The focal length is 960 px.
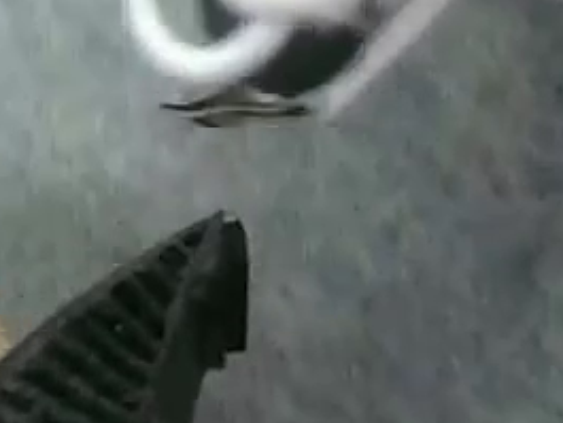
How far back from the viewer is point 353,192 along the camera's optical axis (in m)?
0.281

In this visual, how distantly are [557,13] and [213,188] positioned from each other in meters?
0.114

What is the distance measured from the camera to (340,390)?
273 mm

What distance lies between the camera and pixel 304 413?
0.898ft

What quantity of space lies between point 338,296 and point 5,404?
0.182m

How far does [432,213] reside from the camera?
0.907 ft

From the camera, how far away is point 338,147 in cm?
28.3

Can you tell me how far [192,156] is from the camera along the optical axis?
28.9 centimetres

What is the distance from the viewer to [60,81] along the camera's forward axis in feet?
0.978

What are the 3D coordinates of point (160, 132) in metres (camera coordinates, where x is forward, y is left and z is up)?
(0.292, 0.036, 0.024)

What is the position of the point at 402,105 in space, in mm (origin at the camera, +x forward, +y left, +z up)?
(282, -36, 31)

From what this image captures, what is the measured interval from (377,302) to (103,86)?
0.106 m

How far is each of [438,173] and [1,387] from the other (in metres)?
0.193

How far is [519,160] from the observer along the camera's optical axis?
0.275 m

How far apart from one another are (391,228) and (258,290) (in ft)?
0.138

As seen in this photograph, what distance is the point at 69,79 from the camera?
0.977 feet

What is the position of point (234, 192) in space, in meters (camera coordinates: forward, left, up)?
(0.286, 0.014, 0.006)
